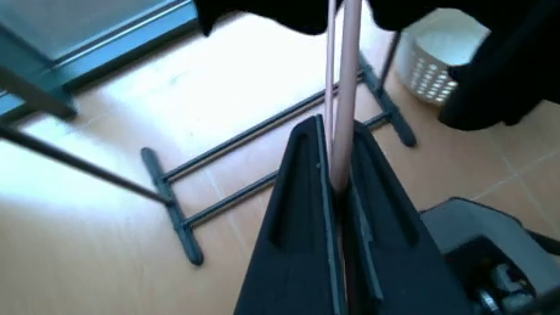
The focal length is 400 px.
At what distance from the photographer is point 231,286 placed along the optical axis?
1183 mm

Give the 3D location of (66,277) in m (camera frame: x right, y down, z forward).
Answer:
(-0.656, 0.369, 1.240)

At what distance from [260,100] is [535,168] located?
2.944 ft

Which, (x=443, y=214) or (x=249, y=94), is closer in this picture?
(x=443, y=214)

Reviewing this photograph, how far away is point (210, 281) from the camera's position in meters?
1.193

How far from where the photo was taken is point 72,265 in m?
1.249

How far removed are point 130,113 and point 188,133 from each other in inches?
8.79

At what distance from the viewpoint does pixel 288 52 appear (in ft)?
4.475

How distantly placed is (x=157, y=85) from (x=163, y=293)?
688 millimetres

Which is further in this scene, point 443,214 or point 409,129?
point 409,129

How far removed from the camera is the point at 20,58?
3.786ft

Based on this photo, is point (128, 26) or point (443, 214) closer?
point (443, 214)

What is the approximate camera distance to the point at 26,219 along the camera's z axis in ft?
4.280

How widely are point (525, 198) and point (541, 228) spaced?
9.4 centimetres

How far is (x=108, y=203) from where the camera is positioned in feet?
4.228

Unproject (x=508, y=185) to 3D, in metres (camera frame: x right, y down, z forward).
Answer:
(0.701, 0.086, 1.169)

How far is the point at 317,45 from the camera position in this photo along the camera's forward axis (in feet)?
4.456

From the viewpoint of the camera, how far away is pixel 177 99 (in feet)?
4.469

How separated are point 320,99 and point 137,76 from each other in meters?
0.649

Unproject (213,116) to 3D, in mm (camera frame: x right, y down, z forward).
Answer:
(-224, -141, 1332)

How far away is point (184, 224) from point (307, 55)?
0.694 meters
